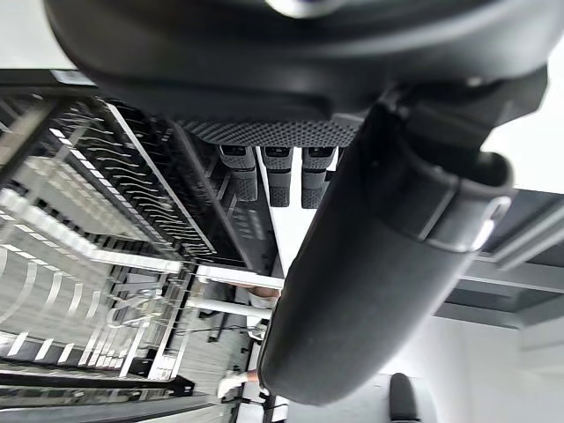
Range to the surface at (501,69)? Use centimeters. 4.0 centimeters
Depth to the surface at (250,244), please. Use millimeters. 588 millimeters
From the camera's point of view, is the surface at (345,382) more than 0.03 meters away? Yes
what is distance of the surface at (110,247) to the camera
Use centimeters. 80.6 centimeters
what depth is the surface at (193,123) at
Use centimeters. 8.0 centimeters
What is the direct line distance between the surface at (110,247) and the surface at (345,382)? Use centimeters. 94.3 centimeters
